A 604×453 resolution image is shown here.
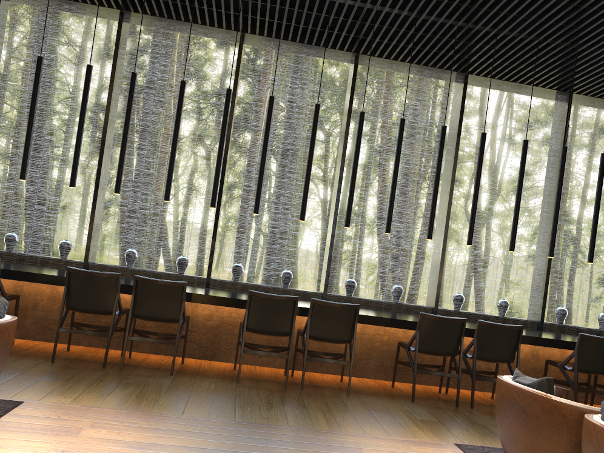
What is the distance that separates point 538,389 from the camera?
2.94 metres

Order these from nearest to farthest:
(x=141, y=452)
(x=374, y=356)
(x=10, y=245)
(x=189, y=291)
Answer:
(x=141, y=452), (x=189, y=291), (x=374, y=356), (x=10, y=245)

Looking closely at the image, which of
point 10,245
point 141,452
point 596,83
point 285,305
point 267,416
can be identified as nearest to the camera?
point 141,452

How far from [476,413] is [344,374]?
1455 millimetres

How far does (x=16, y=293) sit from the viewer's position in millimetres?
5335

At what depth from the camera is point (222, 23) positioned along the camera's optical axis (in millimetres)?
6917

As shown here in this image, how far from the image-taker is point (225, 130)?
224 inches

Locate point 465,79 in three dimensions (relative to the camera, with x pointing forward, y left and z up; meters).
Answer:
(7.26, -2.18, 1.96)

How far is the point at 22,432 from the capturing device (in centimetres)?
288

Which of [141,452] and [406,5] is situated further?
[406,5]

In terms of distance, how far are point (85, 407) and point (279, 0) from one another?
180 inches

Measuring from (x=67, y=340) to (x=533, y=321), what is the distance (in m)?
5.84

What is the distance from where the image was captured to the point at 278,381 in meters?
4.99

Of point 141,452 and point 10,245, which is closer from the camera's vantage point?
point 141,452

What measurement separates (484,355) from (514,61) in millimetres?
3781

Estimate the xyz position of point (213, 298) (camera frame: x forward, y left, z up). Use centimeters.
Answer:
(522, 86, -71)

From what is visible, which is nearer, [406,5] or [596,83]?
[406,5]

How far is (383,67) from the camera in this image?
284 inches

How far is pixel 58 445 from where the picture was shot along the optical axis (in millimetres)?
2758

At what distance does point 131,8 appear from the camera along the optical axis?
22.0 feet

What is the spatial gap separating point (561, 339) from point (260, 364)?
128 inches

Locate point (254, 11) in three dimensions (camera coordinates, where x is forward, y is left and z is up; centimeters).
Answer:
(685, 59, 267)

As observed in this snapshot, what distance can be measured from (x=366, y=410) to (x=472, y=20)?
4.19 meters
